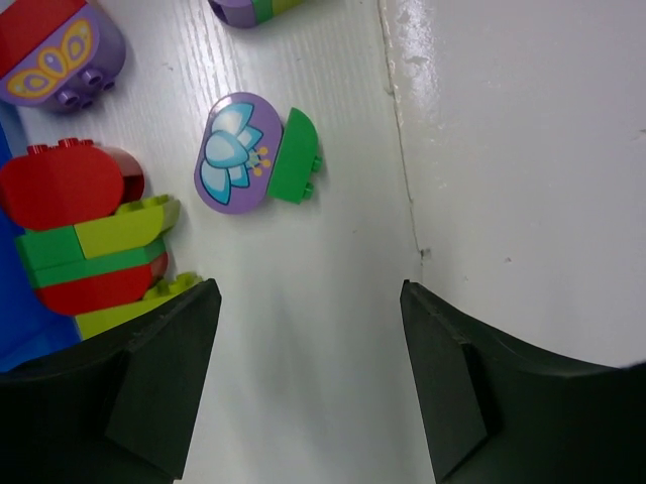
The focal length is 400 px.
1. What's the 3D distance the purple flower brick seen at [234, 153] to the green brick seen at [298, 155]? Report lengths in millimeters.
33 millimetres
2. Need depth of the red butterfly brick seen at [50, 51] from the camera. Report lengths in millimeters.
187 millimetres
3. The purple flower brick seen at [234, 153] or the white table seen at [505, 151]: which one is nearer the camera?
The purple flower brick
